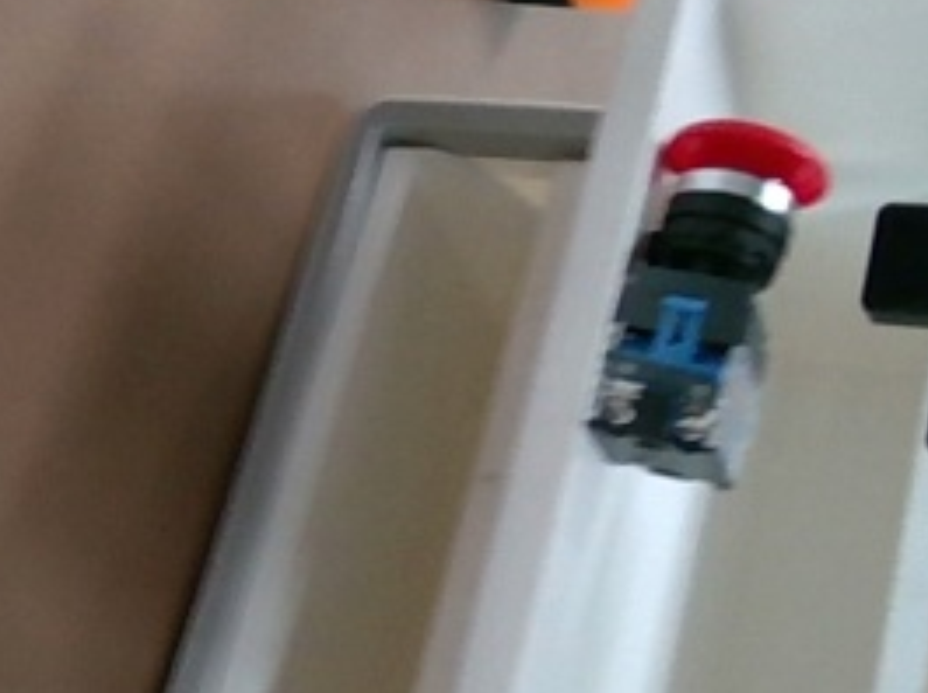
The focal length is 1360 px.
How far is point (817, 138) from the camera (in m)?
0.43
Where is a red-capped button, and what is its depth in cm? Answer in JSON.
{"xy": [719, 145], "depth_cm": 34.3}
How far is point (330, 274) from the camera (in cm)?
48.7
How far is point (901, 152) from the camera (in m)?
0.42
